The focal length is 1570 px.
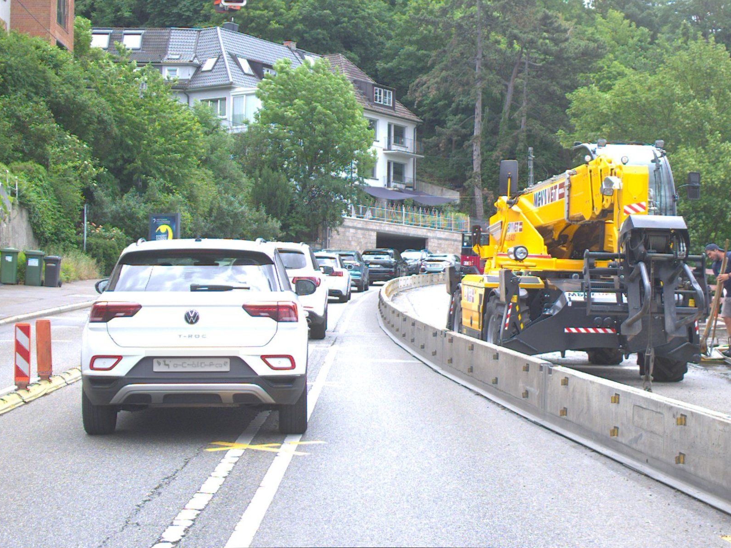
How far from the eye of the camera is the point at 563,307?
721 inches

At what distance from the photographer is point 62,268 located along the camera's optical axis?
46.5 meters

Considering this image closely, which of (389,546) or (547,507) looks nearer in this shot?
(389,546)

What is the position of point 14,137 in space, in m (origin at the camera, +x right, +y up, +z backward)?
(-10.92, 4.22, -48.71)

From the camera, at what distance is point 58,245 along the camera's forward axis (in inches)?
2239

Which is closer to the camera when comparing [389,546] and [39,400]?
[389,546]

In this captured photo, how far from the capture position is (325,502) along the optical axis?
9334 mm

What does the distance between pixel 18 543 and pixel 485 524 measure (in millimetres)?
2522

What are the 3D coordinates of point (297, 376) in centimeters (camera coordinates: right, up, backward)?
(-50, -75, -1144)

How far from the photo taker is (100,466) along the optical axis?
423 inches

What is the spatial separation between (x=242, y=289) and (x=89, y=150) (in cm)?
4852

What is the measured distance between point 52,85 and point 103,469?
175 feet

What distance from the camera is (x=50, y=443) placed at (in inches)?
464

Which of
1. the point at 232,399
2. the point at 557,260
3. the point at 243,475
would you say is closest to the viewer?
the point at 243,475

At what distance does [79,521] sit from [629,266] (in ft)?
39.6

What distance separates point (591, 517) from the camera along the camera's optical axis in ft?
29.3

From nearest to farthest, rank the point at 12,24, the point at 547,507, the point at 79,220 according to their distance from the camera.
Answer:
the point at 547,507 → the point at 79,220 → the point at 12,24

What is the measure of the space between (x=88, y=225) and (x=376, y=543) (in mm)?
51354

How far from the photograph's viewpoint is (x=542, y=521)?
875cm

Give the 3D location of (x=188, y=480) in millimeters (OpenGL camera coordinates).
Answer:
(-1147, -1330, -10125)

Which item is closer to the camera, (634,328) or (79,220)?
(634,328)

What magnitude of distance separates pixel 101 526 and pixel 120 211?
56.0 meters

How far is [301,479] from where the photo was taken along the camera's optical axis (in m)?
10.1
